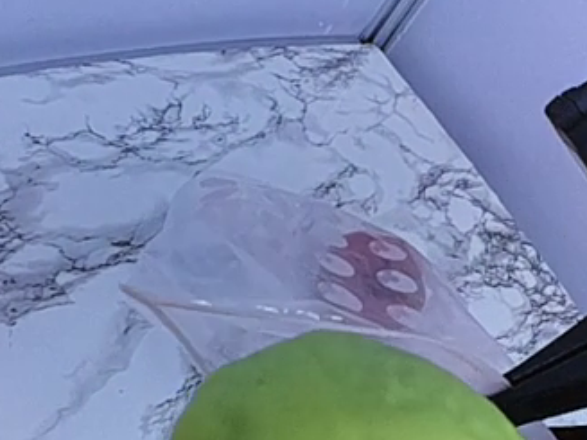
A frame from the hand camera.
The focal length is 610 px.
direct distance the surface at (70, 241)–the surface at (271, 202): 17.1 cm
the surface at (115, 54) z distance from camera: 55.9 cm
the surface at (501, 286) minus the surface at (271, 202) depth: 7.7 cm
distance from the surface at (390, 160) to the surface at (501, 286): 17.2 cm
